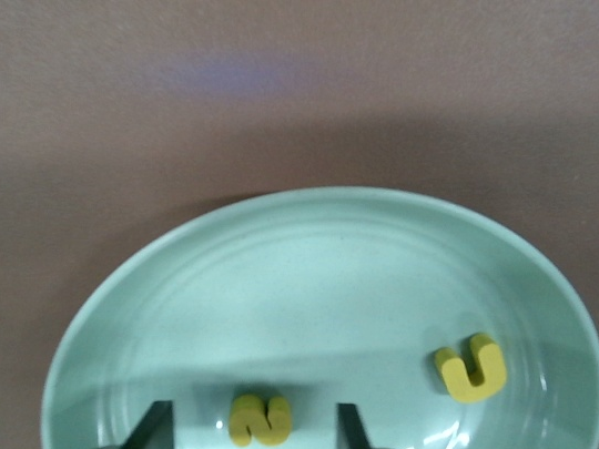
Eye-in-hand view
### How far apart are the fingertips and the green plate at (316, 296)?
approx. 0.055 meters

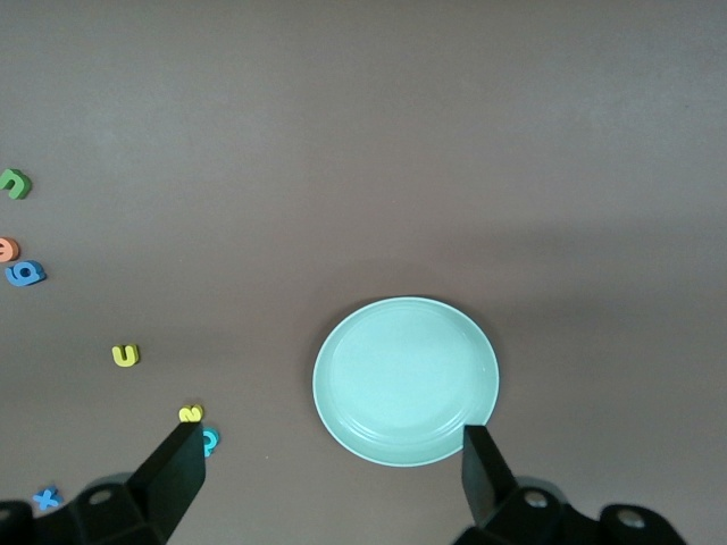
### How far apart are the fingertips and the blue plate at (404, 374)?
approx. 0.331 meters

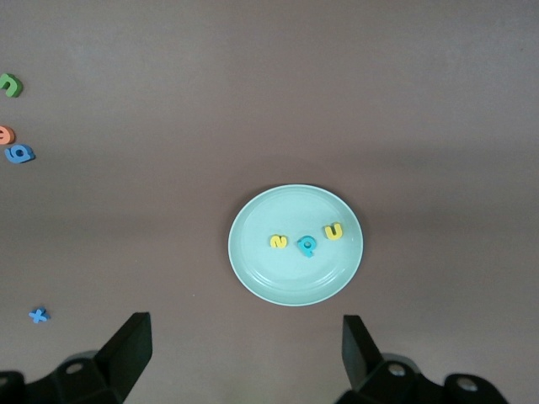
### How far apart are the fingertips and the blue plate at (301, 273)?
approx. 0.362 meters

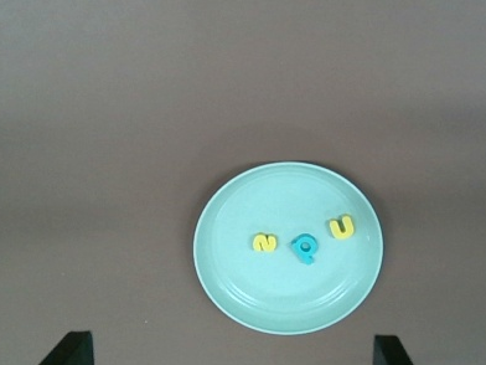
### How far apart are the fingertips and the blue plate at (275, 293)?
approx. 0.384 meters

